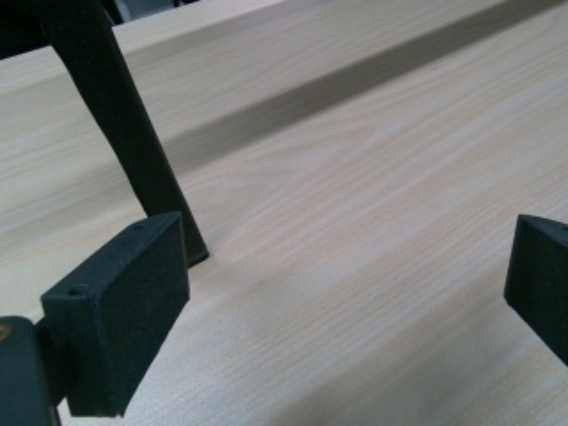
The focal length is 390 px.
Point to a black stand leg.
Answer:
[126,134]

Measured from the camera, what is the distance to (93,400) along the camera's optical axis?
7.1 cm

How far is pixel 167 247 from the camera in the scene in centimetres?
9.1

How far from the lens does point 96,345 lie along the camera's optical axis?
0.223ft

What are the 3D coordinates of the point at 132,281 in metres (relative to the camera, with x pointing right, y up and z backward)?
(-0.030, -0.013, -0.078)

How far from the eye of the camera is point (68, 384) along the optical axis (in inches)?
2.68

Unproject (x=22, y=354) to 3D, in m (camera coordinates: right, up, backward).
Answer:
(-0.038, -0.021, -0.059)

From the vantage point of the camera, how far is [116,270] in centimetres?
7.4

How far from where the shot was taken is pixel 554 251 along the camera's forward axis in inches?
2.92

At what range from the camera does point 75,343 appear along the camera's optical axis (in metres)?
0.068

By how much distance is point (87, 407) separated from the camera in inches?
2.82
